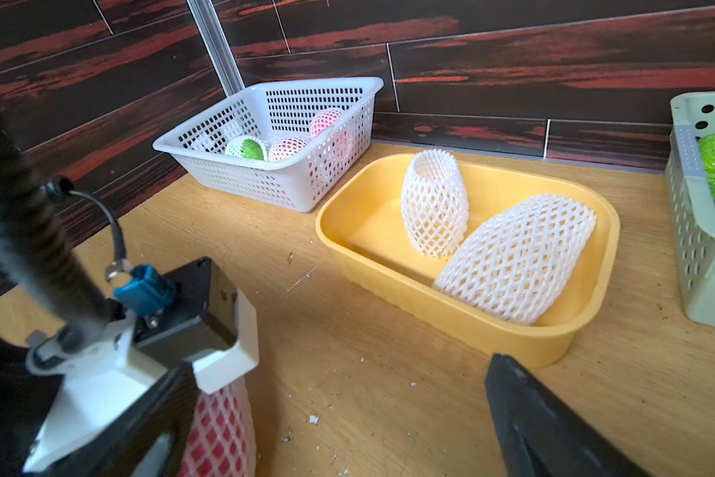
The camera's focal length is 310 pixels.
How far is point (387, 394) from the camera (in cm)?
24.5
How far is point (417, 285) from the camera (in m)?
0.236
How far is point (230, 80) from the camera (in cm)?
79.8
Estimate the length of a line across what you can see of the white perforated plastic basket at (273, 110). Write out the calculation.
Physical span ≈ 32.3 cm
Edge pixels: (169, 153), (369, 142)
Span in pixels = sqrt((369 - 169)^2 + (153 - 142)^2) = 200 px
